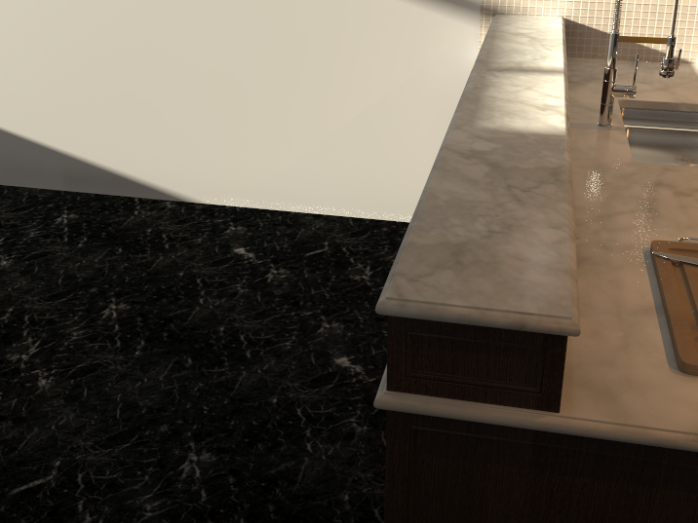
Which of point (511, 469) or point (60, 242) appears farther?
point (60, 242)

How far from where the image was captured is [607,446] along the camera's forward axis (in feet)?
4.83

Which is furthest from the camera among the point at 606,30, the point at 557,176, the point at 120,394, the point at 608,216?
the point at 606,30

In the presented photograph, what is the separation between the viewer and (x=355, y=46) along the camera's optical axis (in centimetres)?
413

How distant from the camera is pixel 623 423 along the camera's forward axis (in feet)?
4.69

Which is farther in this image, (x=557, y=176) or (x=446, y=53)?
(x=446, y=53)

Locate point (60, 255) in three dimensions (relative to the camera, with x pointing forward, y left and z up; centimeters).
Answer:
(409, 136, 3)

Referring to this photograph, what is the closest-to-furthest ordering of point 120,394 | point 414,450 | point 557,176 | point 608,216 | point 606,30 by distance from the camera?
point 414,450 → point 557,176 → point 608,216 → point 120,394 → point 606,30

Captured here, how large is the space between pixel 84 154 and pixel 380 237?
174cm

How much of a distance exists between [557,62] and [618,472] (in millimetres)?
1861

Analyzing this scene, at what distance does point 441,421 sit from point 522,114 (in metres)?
1.16

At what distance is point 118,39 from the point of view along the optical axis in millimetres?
4388

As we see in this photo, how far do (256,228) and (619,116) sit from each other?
200cm

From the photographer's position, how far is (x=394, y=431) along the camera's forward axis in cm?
156

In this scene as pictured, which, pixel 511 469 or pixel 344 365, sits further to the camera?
pixel 344 365

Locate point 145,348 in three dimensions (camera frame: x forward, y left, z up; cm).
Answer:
(336, 78, -33)

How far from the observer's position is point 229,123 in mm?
4454

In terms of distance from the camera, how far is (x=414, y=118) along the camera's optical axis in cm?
422

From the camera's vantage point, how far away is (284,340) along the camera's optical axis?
341cm

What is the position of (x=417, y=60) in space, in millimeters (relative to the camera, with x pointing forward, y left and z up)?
(4093, -333, 970)

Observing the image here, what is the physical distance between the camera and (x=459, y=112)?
7.93 feet

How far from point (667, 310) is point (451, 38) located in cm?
256

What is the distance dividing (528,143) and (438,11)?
201cm
